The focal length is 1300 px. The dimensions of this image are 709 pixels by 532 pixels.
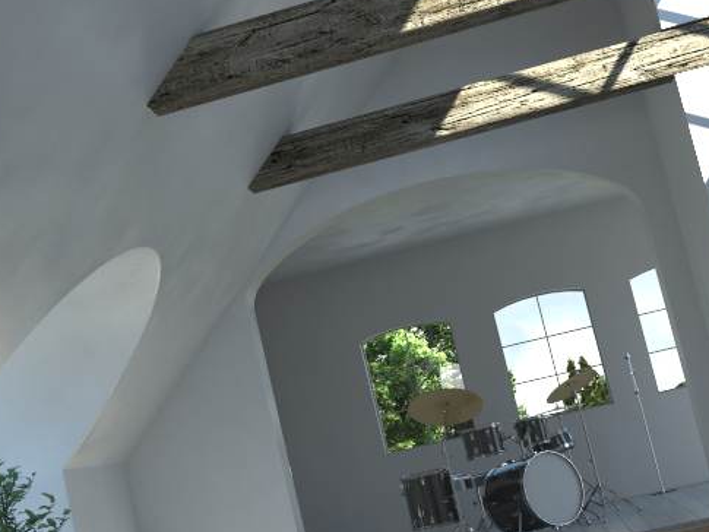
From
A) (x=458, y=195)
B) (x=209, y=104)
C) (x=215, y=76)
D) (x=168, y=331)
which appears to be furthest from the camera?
(x=458, y=195)

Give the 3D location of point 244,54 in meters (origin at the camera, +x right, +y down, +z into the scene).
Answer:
(-0.44, -0.85, 5.23)

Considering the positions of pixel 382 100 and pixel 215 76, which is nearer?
pixel 215 76

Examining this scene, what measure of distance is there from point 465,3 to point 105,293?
8.78 ft

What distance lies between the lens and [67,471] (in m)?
7.31

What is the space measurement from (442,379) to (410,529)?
62.0 inches

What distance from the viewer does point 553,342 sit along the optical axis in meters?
13.4

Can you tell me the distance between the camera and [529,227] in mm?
13408

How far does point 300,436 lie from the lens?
1347 centimetres

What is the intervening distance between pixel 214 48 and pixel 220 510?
3921 mm

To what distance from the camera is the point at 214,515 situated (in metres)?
8.30

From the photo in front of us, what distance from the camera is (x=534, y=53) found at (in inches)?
329

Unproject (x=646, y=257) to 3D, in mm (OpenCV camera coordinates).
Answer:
(2911, -75, 13230)

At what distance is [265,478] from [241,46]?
3.79 m

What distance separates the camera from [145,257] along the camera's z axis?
6.51 metres

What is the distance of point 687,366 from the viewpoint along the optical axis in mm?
8033

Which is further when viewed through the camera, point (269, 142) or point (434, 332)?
point (434, 332)

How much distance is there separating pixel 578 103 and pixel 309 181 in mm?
1967

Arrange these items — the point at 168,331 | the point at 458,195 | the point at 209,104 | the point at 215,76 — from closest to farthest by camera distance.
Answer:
the point at 215,76 → the point at 209,104 → the point at 168,331 → the point at 458,195

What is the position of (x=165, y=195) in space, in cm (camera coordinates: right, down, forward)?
(-89, -34, 609)

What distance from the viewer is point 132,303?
6.91m

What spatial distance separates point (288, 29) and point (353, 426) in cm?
860

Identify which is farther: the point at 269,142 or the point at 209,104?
the point at 269,142
